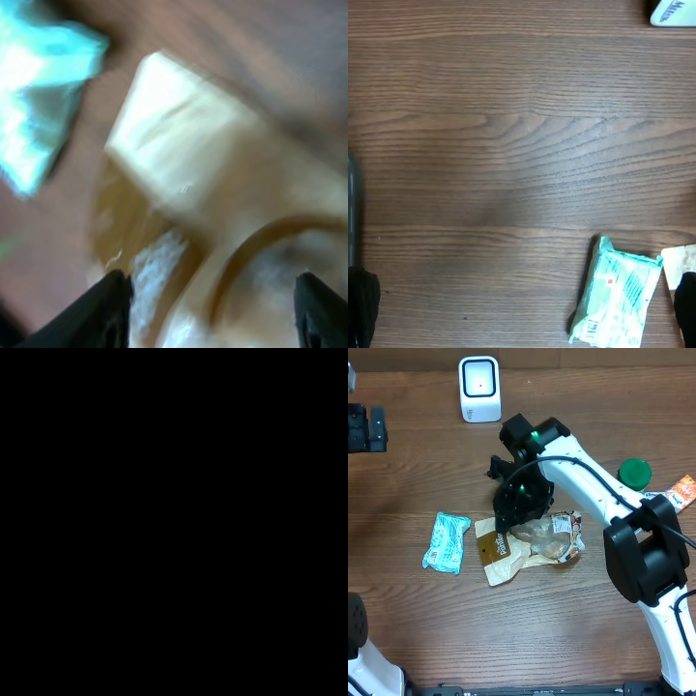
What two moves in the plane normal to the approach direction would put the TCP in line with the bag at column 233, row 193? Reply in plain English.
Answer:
0.5 cm to the right and 1.5 cm up, then it's aligned.
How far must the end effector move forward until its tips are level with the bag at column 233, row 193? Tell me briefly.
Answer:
3.2 cm in the pointing direction.
